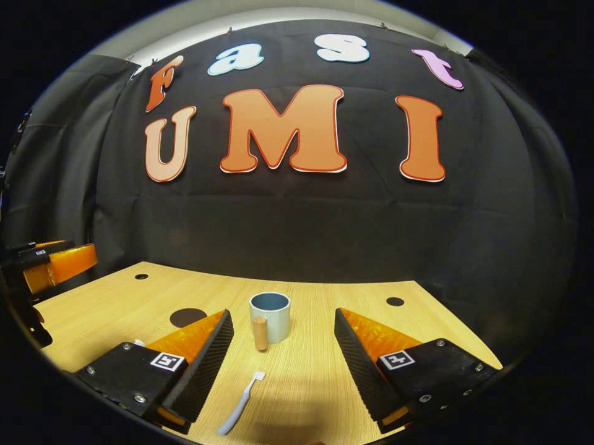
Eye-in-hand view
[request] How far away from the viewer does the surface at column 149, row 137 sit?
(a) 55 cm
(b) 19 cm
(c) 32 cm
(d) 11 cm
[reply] (a)
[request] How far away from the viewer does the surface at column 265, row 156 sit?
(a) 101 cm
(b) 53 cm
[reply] (b)
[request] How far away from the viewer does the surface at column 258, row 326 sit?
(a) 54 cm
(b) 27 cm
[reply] (b)
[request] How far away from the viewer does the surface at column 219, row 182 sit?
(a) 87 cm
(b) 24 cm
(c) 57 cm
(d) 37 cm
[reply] (c)
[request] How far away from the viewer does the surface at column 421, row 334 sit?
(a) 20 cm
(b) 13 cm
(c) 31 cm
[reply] (c)
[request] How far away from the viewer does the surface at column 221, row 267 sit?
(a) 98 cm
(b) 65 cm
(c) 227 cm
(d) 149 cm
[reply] (b)
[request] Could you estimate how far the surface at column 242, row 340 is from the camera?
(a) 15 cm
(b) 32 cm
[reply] (b)
